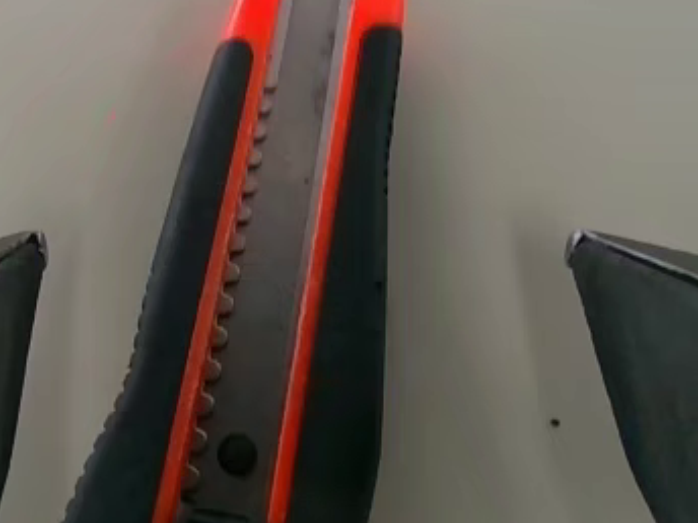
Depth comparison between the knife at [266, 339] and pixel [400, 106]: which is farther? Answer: Pixel [400, 106]
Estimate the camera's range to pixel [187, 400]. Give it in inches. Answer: Roughly 3.6 in
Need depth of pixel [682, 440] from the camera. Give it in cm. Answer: Roughly 8.3 cm
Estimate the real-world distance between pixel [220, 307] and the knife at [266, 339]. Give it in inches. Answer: Roughly 0.3 in
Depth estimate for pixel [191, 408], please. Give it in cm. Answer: Roughly 9.2 cm
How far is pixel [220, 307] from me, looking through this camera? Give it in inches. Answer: Roughly 4.0 in
